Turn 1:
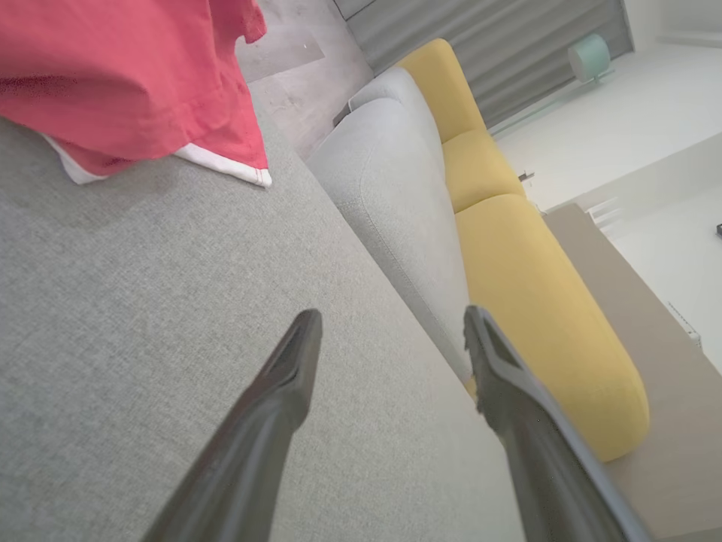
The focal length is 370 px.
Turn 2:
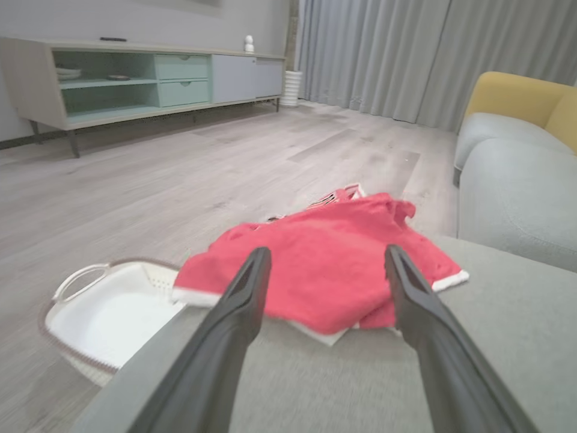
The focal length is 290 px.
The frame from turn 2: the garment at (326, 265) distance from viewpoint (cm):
28.0
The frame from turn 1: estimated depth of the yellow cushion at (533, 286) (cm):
106.8
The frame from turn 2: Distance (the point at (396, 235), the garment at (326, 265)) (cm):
9.0
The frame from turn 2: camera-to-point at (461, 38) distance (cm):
297.3
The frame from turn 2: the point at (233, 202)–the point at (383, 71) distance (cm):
309.2
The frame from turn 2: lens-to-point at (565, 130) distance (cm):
172.6
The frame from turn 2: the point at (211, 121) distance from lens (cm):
248.2
